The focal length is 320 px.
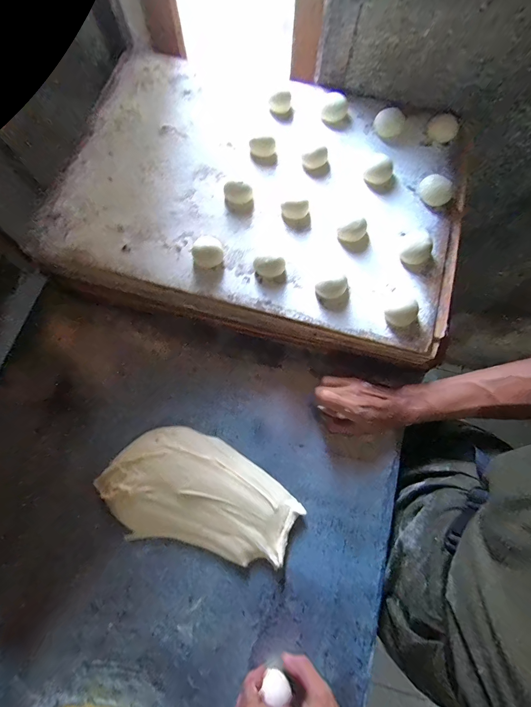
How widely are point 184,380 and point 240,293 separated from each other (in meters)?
0.171

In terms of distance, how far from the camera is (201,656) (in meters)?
0.395

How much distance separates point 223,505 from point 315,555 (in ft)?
0.464

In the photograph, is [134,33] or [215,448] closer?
[215,448]

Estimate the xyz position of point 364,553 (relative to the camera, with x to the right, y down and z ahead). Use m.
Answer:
(0.134, 0.272, 0.431)

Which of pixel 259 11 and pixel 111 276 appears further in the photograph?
pixel 259 11

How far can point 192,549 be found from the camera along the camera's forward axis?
0.433 meters

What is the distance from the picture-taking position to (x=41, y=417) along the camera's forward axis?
18.75 inches

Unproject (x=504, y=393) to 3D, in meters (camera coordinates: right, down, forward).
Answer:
(0.280, 0.047, 0.373)

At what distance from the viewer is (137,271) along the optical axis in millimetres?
454

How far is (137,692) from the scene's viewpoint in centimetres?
38.2

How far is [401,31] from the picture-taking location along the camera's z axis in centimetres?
47.7

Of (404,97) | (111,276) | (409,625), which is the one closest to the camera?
(409,625)

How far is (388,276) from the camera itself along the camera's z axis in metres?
0.448

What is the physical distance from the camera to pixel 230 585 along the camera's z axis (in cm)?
42.1

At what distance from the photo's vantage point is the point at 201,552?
0.432m

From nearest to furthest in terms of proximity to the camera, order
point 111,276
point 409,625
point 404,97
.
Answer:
1. point 409,625
2. point 111,276
3. point 404,97

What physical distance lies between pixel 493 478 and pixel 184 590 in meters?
0.397

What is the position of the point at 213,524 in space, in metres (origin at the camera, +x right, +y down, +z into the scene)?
(-0.069, 0.228, 0.424)

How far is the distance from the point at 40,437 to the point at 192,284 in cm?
31.6

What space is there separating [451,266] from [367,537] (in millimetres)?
399

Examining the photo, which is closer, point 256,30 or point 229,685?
point 229,685

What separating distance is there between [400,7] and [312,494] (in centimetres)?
70.5
